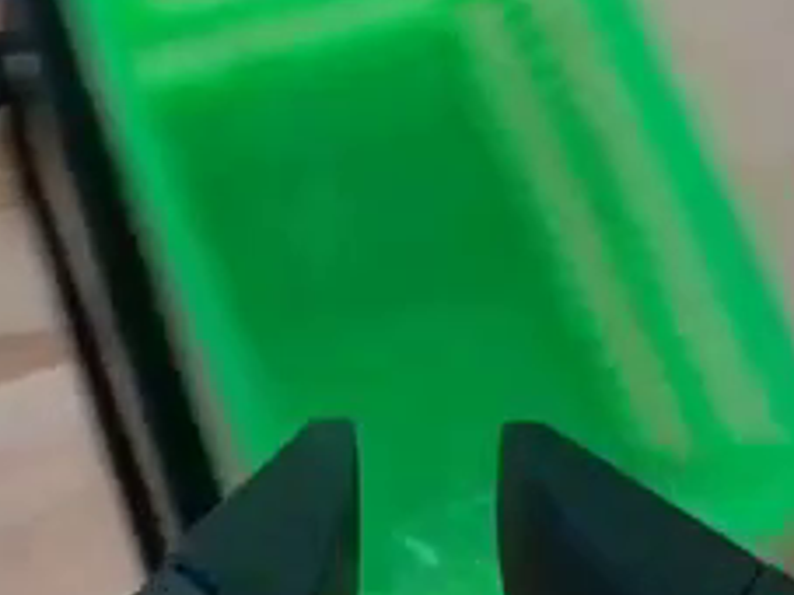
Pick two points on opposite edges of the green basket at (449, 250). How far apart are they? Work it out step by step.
Physical span ≈ 12.1 cm
Opposite edges: (189, 363), (688, 125)
Span in the image = √((688 − 189)² + (363 − 125)²) = 553 px
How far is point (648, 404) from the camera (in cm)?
28.0
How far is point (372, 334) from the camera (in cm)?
27.3
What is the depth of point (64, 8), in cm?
23.7
